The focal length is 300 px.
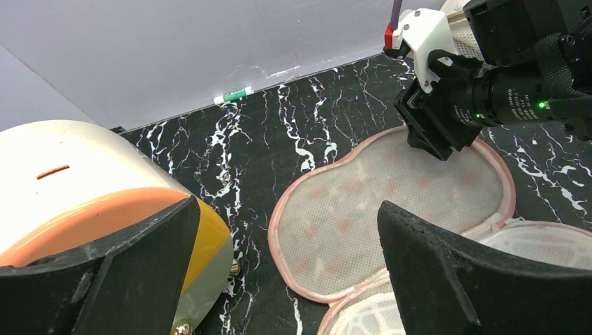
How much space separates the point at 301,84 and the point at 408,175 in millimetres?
268

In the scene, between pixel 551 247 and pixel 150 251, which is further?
pixel 551 247

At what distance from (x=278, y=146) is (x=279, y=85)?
14.6 centimetres

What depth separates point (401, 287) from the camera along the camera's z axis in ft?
0.38

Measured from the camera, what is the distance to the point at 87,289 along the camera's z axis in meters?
0.07

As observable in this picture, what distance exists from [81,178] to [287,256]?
0.25 metres

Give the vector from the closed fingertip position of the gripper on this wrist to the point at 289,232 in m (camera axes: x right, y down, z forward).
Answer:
(0.000, 0.065, 0.259)

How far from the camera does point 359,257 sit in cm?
36.7

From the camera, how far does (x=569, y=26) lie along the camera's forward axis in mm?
199

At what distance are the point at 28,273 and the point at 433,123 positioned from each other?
0.35 metres

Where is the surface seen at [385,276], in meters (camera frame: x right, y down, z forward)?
(0.108, 0.121, 0.343)

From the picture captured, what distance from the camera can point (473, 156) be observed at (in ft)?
1.30

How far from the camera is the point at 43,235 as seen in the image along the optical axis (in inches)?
7.46

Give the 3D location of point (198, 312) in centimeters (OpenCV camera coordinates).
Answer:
(-10.4, 16.1, 34.0)

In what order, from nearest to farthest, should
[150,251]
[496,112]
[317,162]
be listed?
1. [150,251]
2. [496,112]
3. [317,162]

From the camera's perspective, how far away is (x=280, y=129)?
517 mm

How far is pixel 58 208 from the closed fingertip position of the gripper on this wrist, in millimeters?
163

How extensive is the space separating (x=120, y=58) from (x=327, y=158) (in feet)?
1.33

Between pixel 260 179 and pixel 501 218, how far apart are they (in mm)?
320

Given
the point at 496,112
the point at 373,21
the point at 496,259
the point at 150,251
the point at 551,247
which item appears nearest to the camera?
the point at 496,259

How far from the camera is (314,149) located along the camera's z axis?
47.4 cm

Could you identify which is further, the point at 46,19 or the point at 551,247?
the point at 46,19

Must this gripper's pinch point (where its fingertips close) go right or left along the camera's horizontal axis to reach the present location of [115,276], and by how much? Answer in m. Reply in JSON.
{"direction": "left", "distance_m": 0.045}

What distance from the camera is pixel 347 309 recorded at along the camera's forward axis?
32.6 centimetres

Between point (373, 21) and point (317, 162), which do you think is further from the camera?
point (373, 21)

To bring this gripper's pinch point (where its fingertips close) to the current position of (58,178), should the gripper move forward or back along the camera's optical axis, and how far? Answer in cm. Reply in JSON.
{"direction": "forward", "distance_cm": 7.5}

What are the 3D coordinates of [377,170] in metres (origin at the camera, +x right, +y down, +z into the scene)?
(0.122, 0.000, 0.424)
